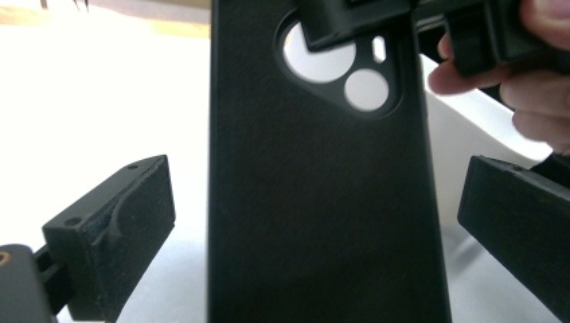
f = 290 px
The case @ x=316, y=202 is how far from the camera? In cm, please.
11 centimetres.
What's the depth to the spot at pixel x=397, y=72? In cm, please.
12 centimetres.
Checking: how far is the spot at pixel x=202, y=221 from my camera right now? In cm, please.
19 centimetres.
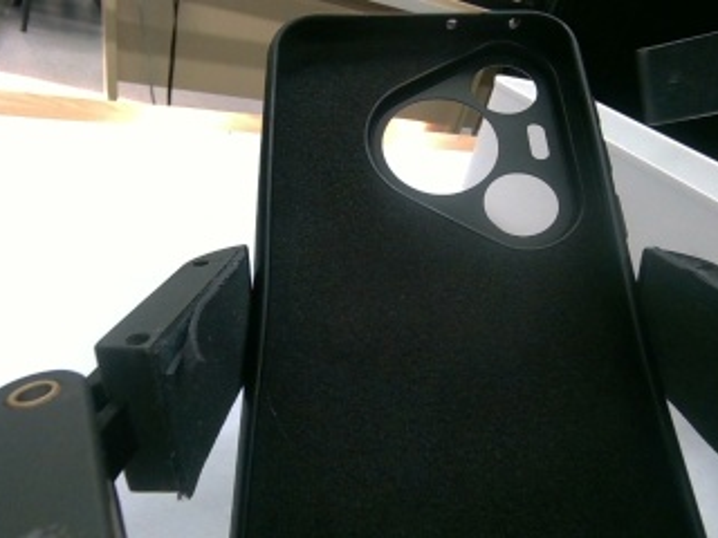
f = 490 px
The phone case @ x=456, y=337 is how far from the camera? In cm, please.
9 centimetres.
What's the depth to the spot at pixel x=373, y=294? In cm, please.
9 centimetres.
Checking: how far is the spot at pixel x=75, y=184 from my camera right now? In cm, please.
27 centimetres.
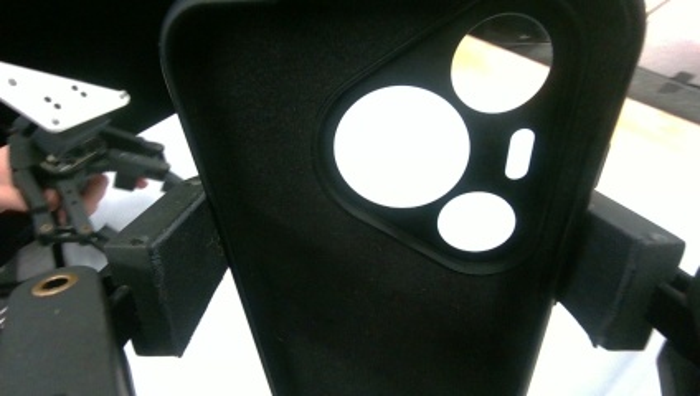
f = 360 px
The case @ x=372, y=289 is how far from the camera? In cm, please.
8 centimetres.
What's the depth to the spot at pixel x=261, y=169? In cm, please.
7 centimetres.
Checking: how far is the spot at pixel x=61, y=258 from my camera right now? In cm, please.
39 centimetres.
